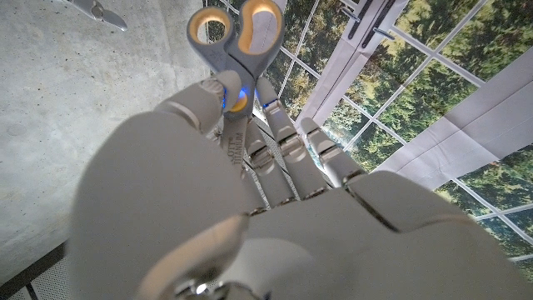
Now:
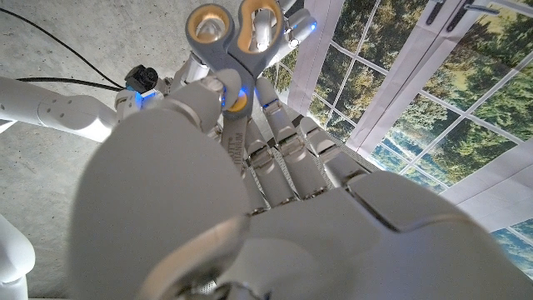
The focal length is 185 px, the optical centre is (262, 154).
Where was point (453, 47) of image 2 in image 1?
[365, 61]
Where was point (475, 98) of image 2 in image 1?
[379, 106]
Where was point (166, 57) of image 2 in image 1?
[86, 22]
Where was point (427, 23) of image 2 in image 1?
[349, 38]
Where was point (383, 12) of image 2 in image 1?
[317, 20]
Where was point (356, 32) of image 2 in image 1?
[296, 35]
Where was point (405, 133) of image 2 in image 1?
[331, 132]
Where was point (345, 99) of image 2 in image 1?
[285, 97]
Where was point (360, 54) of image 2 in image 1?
[298, 56]
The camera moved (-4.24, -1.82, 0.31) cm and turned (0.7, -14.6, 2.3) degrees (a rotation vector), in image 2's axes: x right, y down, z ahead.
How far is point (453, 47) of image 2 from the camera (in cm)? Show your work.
Same point in image 1: (365, 61)
Lens distortion: small, but non-square pixels can throw off triangulation
Depth ≈ 44.3 cm
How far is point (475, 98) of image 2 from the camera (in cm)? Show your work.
Same point in image 1: (379, 106)
Lens distortion: small
With the camera's turn undone = (379, 106) rotated by (-0.7, 14.6, -2.3) degrees = (456, 91)
Disparity in x = 456 − 475 = -19 px
Pixels from centre = 456 − 262 = 194 px
Depth = (focal length × move right − pixels from centre × move ahead) ÷ disparity = (185 × (-4.24) − 194 × 0.31) ÷ (-19) = (-784.4 − 60.14) ÷ (-19) = -844.54 ÷ (-19) = 44.4 cm
